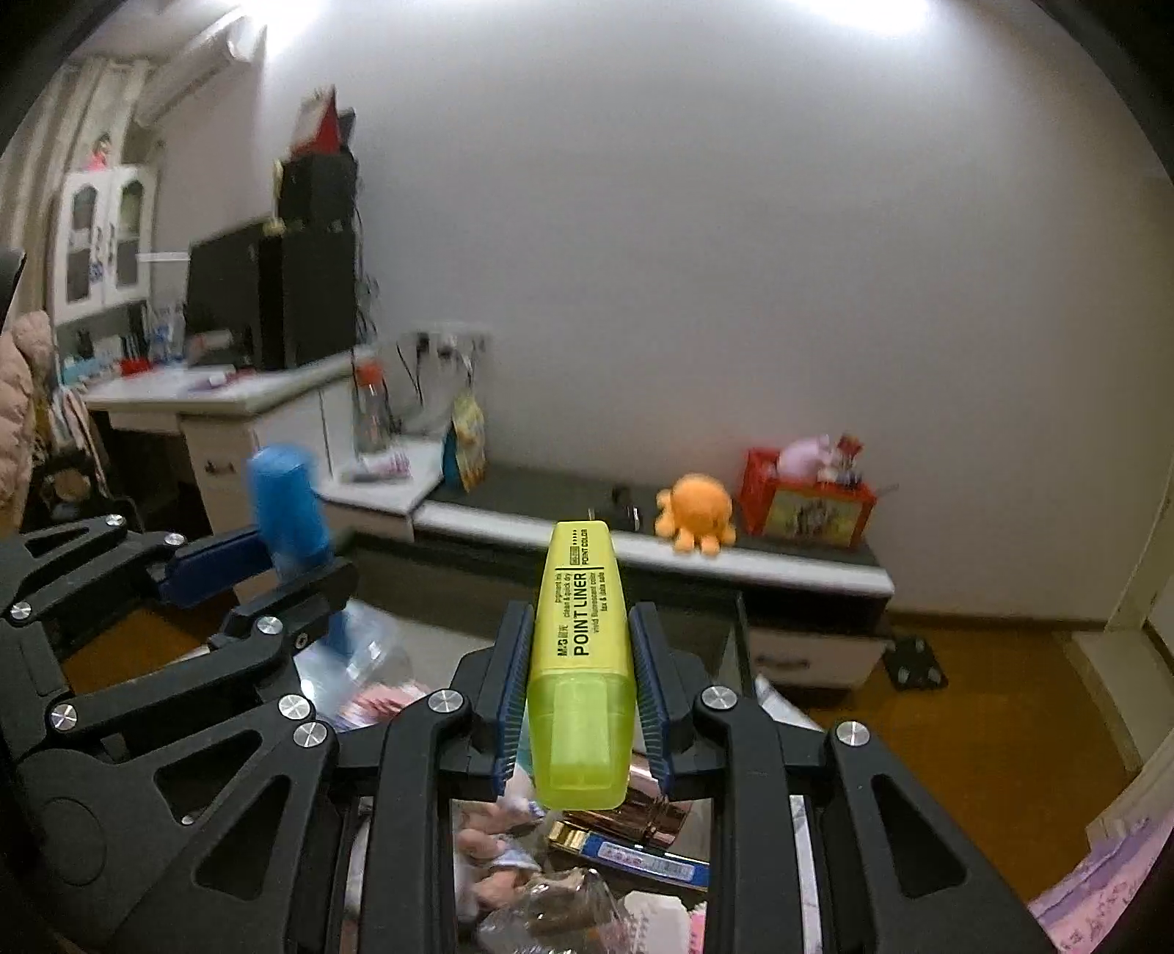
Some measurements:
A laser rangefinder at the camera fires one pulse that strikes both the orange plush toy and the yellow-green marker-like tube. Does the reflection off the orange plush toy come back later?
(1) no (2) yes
2
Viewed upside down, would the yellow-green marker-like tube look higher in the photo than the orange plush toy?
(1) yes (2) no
1
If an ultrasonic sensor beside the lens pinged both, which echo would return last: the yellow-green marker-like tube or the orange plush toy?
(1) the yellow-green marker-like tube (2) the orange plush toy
2
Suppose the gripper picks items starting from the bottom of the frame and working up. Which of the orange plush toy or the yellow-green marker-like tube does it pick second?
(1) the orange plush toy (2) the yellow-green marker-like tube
1
